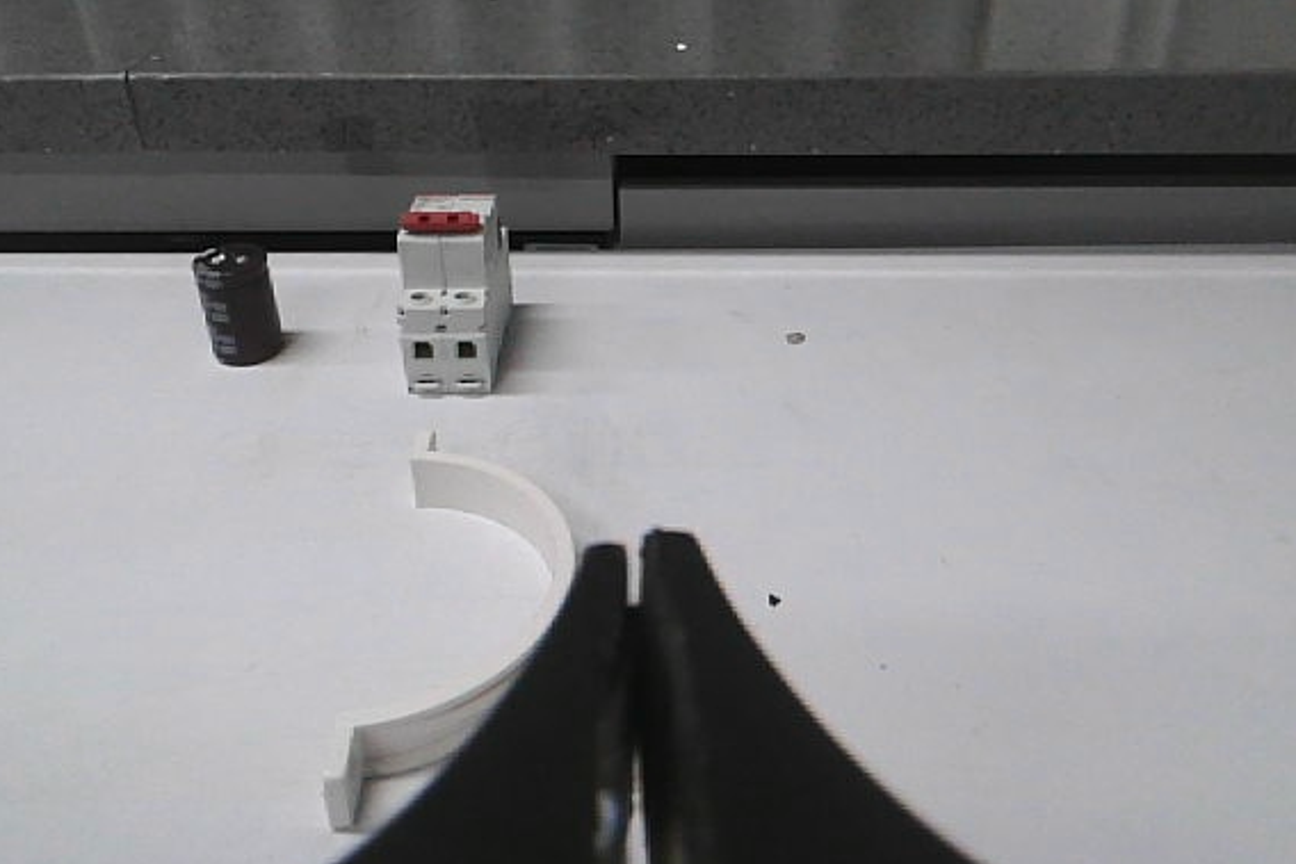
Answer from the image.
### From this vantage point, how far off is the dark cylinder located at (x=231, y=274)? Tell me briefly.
From the viewpoint of this photo, the dark cylinder located at (x=231, y=274) is 46.9 centimeters away.

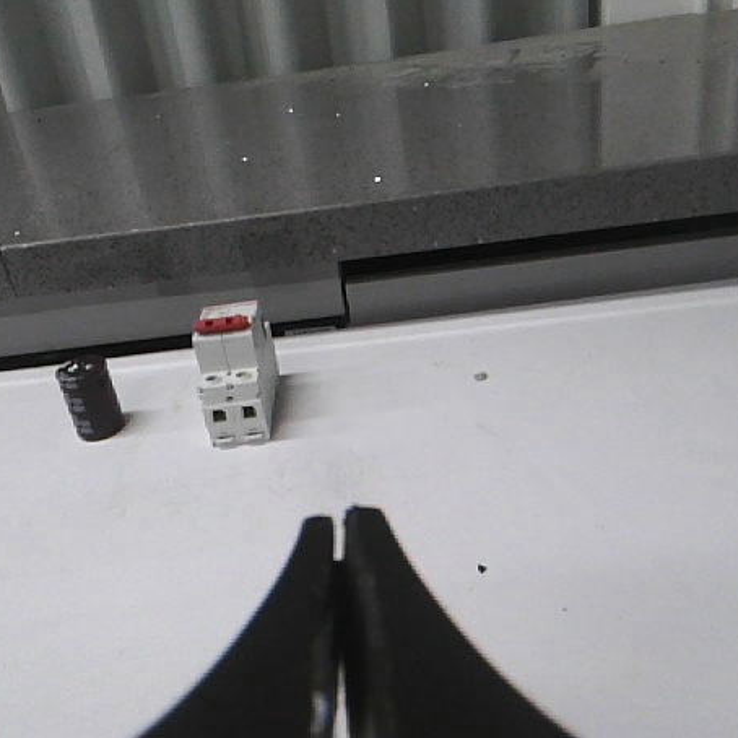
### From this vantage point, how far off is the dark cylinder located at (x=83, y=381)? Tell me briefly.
From the viewpoint of this photo, the dark cylinder located at (x=83, y=381) is 48.2 centimeters away.

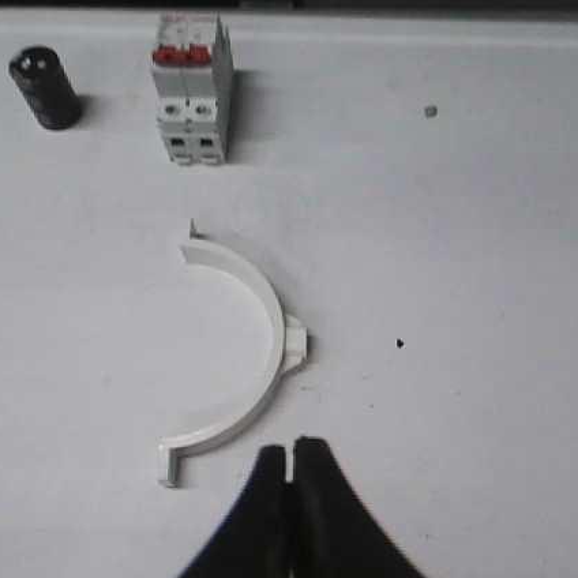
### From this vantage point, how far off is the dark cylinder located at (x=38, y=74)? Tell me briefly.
From the viewpoint of this photo, the dark cylinder located at (x=38, y=74) is 39.8 centimeters away.

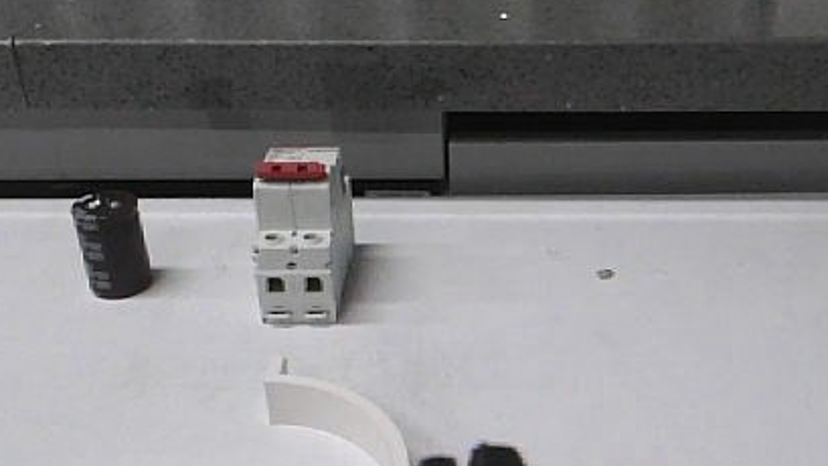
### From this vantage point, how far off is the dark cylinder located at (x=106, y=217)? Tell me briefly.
From the viewpoint of this photo, the dark cylinder located at (x=106, y=217) is 47.0 centimeters away.

